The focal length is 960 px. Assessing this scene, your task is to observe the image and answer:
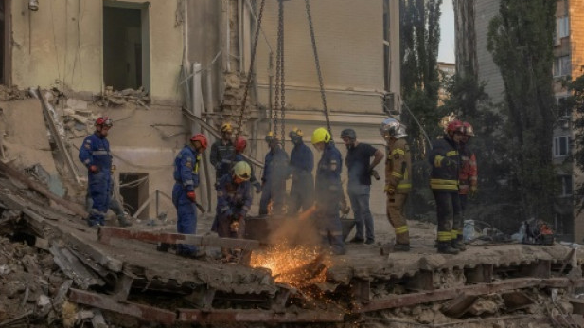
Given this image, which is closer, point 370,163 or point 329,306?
point 329,306

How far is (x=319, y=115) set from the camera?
66.7 ft

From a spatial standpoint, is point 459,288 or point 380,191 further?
point 380,191

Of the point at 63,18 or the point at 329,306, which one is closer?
the point at 329,306

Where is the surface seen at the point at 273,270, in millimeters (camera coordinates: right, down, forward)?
(-232, 1298, 11796)

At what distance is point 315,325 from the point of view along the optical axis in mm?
11083

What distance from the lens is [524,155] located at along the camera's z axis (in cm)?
2804

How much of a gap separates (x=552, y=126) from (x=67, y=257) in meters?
20.7

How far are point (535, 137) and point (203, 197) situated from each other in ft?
42.5

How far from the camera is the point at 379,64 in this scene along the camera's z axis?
2158 centimetres

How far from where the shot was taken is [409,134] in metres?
31.4

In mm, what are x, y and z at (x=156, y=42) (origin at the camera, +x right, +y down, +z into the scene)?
(-2689, -2417, 19011)

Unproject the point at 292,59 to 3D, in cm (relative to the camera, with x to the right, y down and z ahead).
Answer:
(0, -220, 2026)

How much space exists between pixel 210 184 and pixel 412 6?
15.3m

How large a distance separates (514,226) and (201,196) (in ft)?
44.4

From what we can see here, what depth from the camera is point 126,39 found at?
69.5 ft

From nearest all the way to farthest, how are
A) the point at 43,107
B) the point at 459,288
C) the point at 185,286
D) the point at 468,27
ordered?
the point at 185,286
the point at 459,288
the point at 43,107
the point at 468,27

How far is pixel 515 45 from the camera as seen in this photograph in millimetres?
28342

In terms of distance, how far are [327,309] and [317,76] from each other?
10.0 meters

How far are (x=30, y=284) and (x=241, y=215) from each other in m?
3.44

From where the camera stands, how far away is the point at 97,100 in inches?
721

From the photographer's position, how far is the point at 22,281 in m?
9.56

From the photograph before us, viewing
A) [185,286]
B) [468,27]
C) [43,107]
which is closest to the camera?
[185,286]
